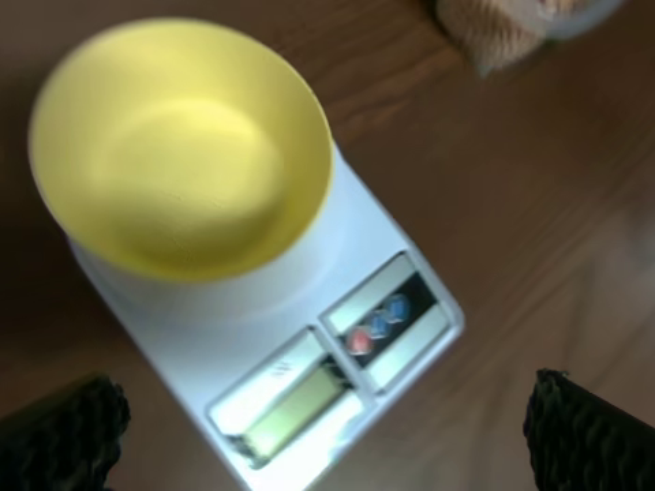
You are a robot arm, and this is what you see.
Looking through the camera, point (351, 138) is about 0.304 m away.
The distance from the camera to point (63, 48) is 0.265 m.
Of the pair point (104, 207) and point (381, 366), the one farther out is point (381, 366).
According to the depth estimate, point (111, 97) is 0.196 m from the camera.
